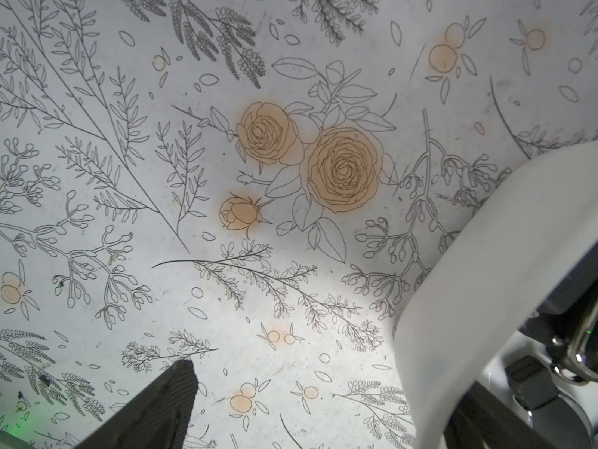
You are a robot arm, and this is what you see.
1. Please determine how far apart pixel (338, 213) and pixel (299, 357) are.
a) 80 mm
b) 387 mm
c) 37 mm
d) 176 mm
a) 80 mm
2. Not the pixel distance, the real one: how far is pixel (211, 397) from pixel (270, 155)?
a) 136 mm
b) 254 mm
a) 136 mm
3. Estimate the distance from the camera to pixel (270, 155).
a) 218 mm
b) 125 mm
b) 125 mm
4. Estimate how far from the lens pixel (342, 254) is.
a) 132 mm
b) 83 mm
a) 132 mm
5. Estimate the true distance between pixel (310, 151) and pixel (342, 254).
a) 52 mm
b) 82 mm
a) 52 mm
